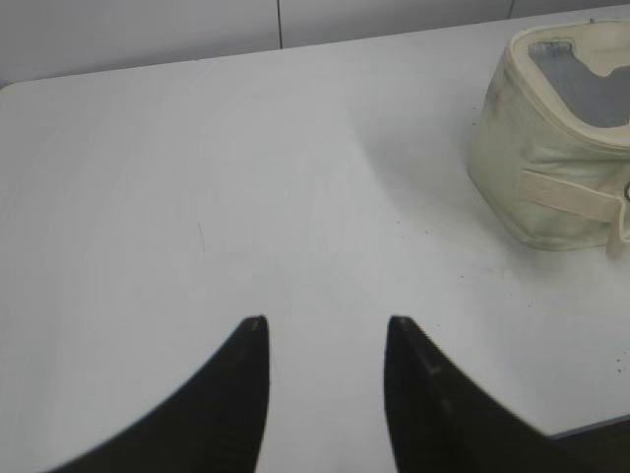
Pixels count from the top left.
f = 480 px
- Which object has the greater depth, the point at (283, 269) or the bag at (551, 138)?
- The point at (283, 269) lies farther out.
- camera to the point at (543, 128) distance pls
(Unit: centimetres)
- 35.5 centimetres from the camera.
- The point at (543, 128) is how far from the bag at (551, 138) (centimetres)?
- 0.9 centimetres or so.
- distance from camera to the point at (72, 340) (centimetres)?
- Roughly 38.5 centimetres from the viewpoint.
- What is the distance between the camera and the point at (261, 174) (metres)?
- It's roughly 0.509 metres from the lens.
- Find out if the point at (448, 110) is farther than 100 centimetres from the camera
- No
